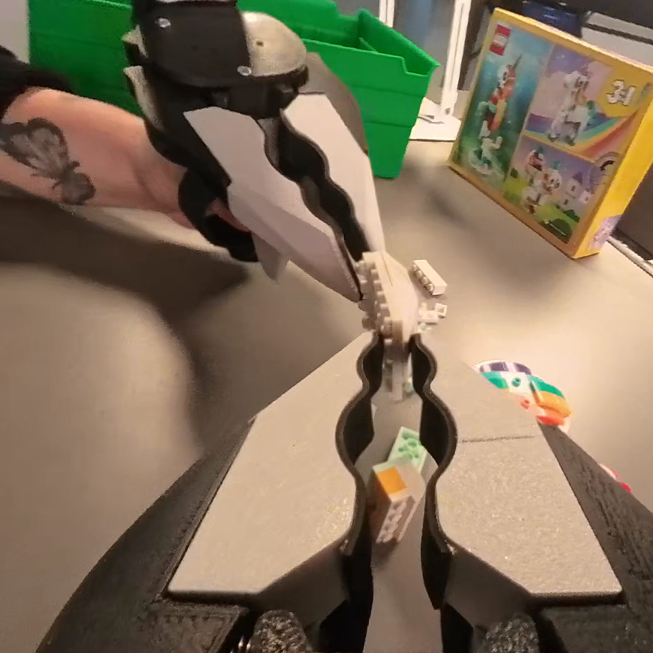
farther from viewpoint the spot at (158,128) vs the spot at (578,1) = The spot at (578,1)
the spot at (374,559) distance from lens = 16.9 centimeters
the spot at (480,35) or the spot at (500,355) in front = The spot at (500,355)
